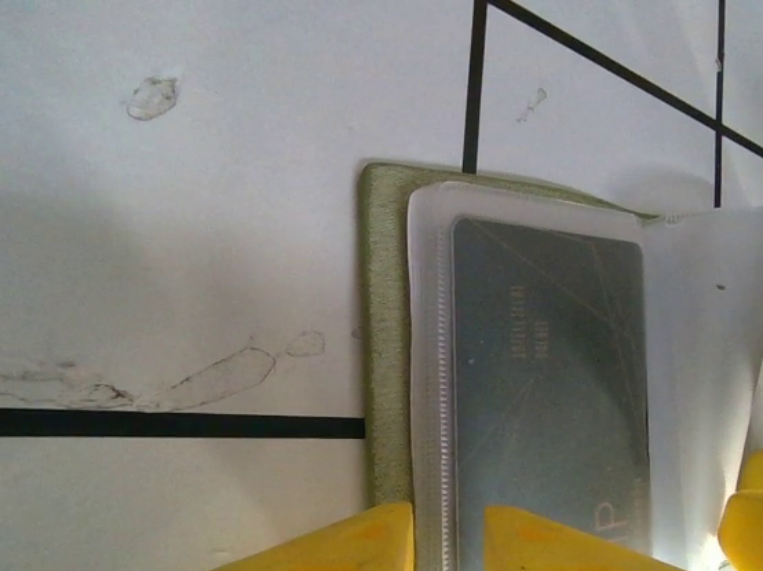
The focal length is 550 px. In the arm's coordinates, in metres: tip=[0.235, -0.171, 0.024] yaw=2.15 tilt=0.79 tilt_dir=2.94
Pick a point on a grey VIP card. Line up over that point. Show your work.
Grey VIP card: pixel (552, 443)
Spot straight below the gripper: (422, 522)
Error right in the picture ≈ 0.030 m
Error up in the picture ≈ 0.013 m
Picture right, in the arm's axes = (cos(yaw), sin(yaw)) = (cos(2.15), sin(2.15)) = (-0.547, 0.837)
Picture up, in the arm's axes = (-sin(yaw), cos(yaw)) = (-0.837, -0.547)
Move = error right × picture right + error up × picture up = 0.030 × (-0.547, 0.837) + 0.013 × (-0.837, -0.547) = (-0.027, 0.018) m
Target = tip + move = (0.235, -0.171) + (-0.027, 0.018) = (0.208, -0.153) m
Length of the move = √((-0.027)² + 0.018²) = 0.032 m
Already lined up (within 0.02 m)? 0.032 ≥ 0.02, so no
